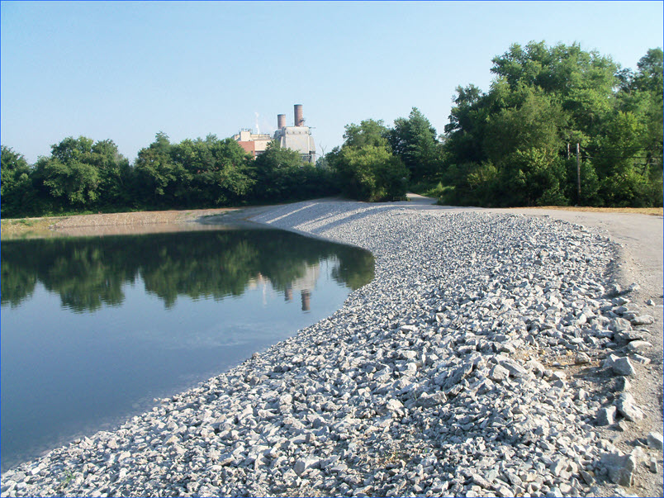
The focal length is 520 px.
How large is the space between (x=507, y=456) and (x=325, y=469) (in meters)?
1.72

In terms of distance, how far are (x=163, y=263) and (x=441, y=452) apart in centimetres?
2229

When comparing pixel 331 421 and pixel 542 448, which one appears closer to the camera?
pixel 542 448

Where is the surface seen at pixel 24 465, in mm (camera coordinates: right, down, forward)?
(-4070, 2863, 6867)

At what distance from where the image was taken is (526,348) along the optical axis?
269 inches

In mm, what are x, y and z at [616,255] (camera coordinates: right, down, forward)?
(6286, 146, 11469)

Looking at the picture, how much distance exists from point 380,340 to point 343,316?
10.9 ft

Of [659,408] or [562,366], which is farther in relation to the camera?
[562,366]

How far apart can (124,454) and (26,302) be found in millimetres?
13766

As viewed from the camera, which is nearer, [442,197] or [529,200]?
[529,200]

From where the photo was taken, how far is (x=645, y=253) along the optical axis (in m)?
11.4

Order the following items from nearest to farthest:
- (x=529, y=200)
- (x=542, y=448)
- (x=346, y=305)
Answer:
1. (x=542, y=448)
2. (x=346, y=305)
3. (x=529, y=200)

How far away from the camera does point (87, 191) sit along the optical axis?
56938 mm

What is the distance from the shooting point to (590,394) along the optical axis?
5445 mm

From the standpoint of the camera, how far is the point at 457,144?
37.9 metres

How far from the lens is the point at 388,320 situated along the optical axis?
34.4ft

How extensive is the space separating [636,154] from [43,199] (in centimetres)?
5680

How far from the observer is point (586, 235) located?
14.6 meters

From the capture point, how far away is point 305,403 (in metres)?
6.75

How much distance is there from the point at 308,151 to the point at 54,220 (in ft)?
115

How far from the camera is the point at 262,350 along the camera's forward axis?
10.8 m

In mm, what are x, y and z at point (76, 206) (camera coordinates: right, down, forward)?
(-28330, -4760, 57531)

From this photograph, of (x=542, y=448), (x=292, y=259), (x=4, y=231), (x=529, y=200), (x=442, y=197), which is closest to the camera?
(x=542, y=448)
